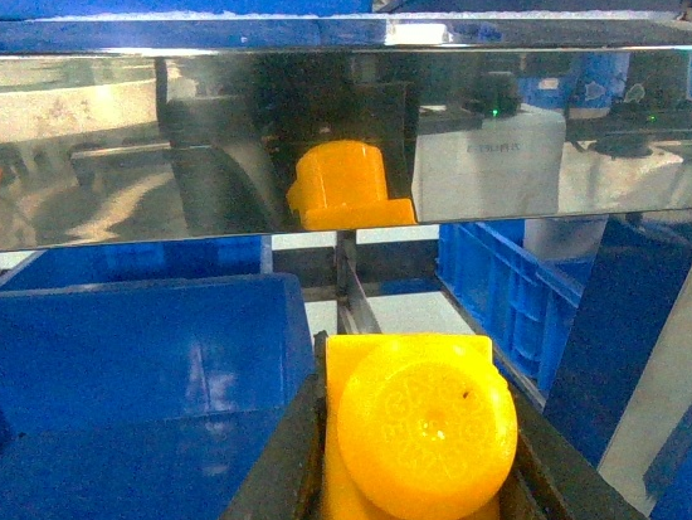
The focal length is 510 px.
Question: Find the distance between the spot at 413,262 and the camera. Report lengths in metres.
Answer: It's roughly 1.030 metres from the lens.

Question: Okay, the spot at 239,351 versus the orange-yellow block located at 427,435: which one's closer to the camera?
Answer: Going with the orange-yellow block located at 427,435.

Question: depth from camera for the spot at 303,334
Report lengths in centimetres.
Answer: Somewhere near 43.8 centimetres.

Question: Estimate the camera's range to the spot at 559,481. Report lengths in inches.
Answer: About 2.5 inches from the camera.

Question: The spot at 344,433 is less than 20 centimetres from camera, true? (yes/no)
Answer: yes

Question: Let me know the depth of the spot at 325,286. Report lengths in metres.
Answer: Somewhere near 1.033 metres.

